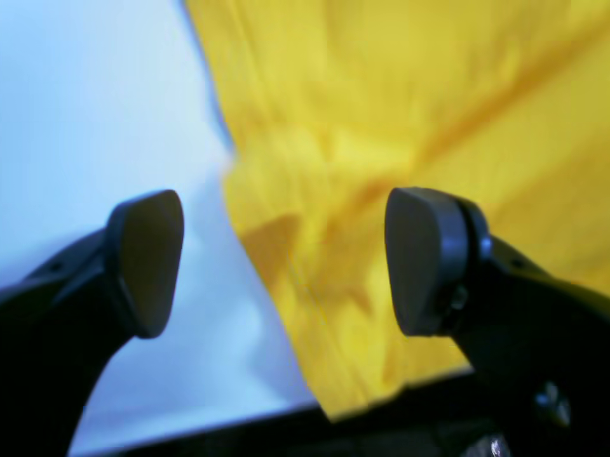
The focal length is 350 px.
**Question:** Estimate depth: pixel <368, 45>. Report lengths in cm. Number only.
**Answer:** 15.4

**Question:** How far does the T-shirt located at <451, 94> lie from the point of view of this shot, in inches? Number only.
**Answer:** 6.6

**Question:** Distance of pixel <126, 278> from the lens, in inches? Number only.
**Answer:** 2.9

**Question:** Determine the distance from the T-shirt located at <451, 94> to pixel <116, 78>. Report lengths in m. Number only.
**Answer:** 0.157

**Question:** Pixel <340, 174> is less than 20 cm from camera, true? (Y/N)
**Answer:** Y

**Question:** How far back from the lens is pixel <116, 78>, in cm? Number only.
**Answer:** 15.7

